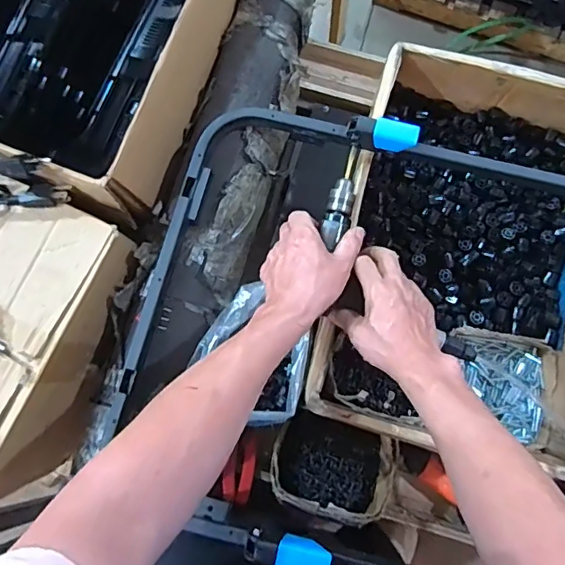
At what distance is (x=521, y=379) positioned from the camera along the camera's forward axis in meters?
0.752

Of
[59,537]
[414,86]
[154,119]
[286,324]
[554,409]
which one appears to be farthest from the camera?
[414,86]

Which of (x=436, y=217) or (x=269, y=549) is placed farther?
(x=436, y=217)

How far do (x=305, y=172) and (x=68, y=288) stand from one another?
53.5cm

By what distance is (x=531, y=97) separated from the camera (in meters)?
0.727

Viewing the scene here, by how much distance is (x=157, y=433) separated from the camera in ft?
1.493

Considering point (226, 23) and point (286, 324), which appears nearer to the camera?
point (286, 324)

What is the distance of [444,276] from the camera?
76.4 centimetres

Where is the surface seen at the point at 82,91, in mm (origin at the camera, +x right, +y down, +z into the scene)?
(-313, -308, 809)

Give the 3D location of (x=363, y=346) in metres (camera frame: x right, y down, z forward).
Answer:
(0.093, 0.066, 0.578)

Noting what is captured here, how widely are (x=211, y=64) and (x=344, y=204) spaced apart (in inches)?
11.51

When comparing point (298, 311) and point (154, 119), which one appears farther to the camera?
point (154, 119)

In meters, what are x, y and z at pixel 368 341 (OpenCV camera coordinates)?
(0.098, 0.061, 0.574)

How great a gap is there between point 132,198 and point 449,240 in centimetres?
45.4

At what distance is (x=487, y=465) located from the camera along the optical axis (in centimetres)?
45.3

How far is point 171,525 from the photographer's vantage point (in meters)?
0.457

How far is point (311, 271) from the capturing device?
22.33 inches

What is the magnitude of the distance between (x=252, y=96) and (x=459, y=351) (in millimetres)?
430

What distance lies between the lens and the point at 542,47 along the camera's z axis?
59.79 inches

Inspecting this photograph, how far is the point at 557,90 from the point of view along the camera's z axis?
2.262 ft

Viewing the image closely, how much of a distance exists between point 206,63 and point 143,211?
0.756 feet

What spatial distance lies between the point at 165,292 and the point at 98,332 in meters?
0.108

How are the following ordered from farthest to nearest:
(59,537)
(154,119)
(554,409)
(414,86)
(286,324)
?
(414,86) > (554,409) > (154,119) > (286,324) > (59,537)
